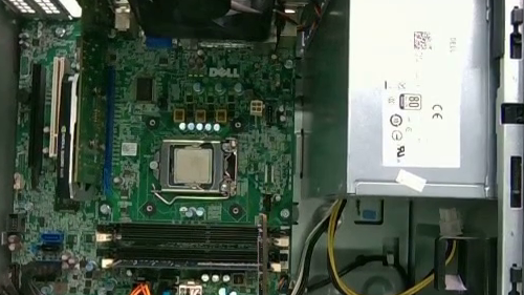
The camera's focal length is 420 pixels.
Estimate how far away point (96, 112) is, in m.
0.325
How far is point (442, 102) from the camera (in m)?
0.224
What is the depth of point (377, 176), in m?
0.223
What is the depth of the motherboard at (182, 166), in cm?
36.6
